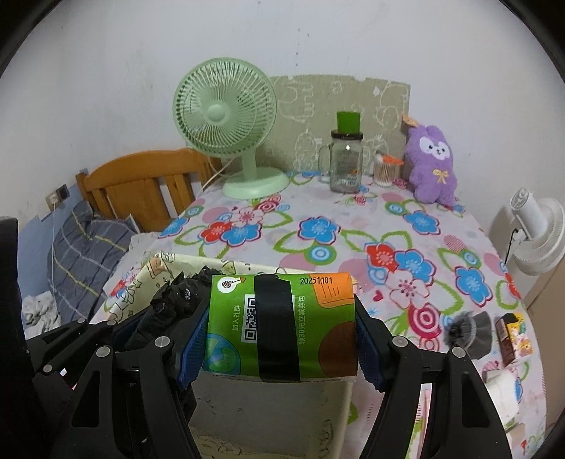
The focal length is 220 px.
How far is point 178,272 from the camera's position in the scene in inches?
8.10

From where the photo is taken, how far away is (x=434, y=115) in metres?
0.410

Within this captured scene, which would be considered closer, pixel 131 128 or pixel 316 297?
pixel 316 297

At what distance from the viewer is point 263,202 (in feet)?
1.562

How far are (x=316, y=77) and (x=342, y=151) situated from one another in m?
0.237

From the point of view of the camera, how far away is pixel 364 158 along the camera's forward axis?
0.548 metres

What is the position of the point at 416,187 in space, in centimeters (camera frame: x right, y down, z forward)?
(32.9, -13.2, 44.3)

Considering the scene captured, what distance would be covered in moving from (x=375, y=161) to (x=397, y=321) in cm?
41.6

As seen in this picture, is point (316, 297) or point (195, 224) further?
point (195, 224)

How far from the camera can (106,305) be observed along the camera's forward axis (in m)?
0.262

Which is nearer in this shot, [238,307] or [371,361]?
[371,361]

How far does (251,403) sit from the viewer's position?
162 millimetres

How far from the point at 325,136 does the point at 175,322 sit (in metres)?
0.571

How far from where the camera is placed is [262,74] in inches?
12.11

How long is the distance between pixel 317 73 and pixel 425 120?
0.318 metres

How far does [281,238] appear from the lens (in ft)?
1.204

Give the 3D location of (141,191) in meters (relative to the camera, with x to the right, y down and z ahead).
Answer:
(-0.569, -0.206, 0.745)
